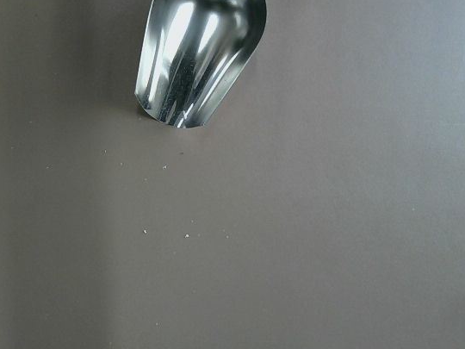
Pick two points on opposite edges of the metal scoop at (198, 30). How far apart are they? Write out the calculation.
Physical span ≈ 9.5 cm
Edge pixels: (148, 18), (255, 45)
Apparent span = √((255 - 148)² + (45 - 18)²) = 110 px
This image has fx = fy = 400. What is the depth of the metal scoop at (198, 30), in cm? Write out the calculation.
Distance from the camera = focal length · physical span / apparent span = 400 · 9.5 / 110 = 34.5 cm
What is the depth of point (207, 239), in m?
0.375
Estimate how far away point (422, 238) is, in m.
0.390
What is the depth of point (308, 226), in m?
0.381
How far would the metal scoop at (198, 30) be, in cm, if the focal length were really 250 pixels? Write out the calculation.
Distance from the camera = focal length · physical span / apparent span = 250 · 9.5 / 110 = 21.6 cm
